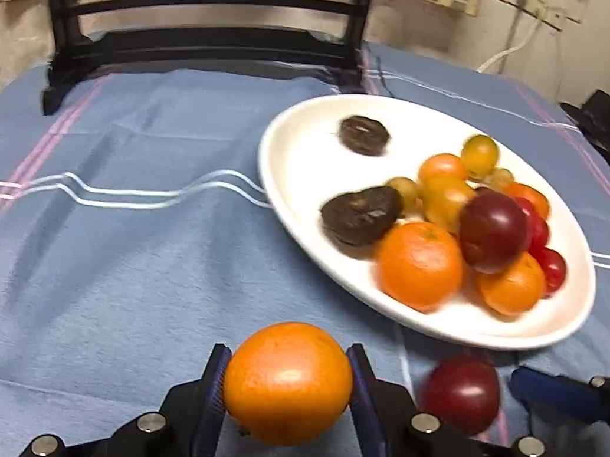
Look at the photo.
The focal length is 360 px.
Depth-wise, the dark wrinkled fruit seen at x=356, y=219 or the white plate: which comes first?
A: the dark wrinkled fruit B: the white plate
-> A
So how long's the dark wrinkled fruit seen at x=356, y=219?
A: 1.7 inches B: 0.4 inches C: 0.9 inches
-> A
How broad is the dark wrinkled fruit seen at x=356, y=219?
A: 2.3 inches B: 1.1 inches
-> B
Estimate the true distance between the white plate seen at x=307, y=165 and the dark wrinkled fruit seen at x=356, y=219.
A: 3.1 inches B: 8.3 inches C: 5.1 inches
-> A
